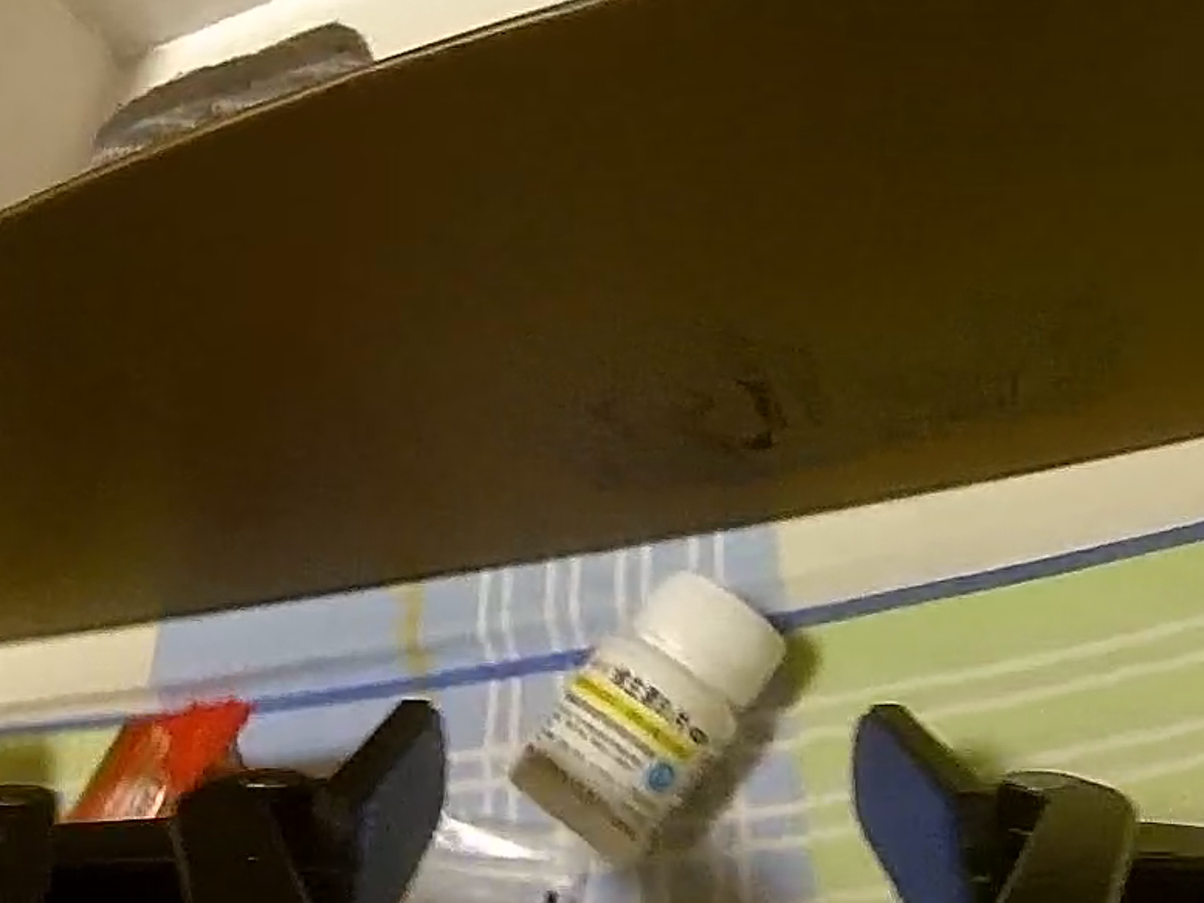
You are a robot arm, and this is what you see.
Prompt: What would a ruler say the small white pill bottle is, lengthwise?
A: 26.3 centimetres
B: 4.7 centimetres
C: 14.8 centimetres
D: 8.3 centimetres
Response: B

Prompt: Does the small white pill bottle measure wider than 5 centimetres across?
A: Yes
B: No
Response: B

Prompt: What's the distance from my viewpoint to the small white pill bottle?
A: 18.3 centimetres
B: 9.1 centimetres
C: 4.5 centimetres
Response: A

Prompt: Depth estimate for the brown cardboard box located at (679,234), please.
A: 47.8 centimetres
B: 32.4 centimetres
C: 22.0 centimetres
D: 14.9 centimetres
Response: D

